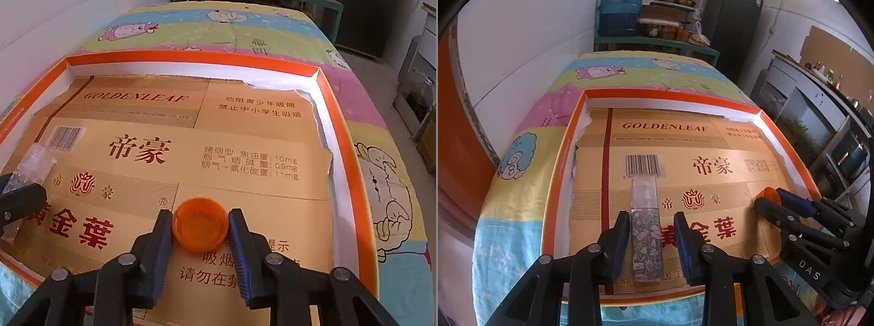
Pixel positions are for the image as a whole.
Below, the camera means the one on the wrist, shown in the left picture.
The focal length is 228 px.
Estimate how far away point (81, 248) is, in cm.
11.9
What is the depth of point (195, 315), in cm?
9.7
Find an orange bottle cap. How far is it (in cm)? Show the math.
Location: (201, 226)
Endpoints: (200, 196), (200, 256)
Apparent span = 256 − 196 = 60 px
Physical span ≈ 3.3 cm
Depth = focal length × physical span ÷ apparent span = 228 × 3.3 ÷ 60 = 12.5 cm
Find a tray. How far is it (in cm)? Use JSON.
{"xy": [349, 157], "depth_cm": 12.8}
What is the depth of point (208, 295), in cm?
10.4
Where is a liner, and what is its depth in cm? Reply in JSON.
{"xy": [242, 157], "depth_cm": 15.6}
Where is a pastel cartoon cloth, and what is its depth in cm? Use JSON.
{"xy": [390, 195], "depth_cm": 13.6}
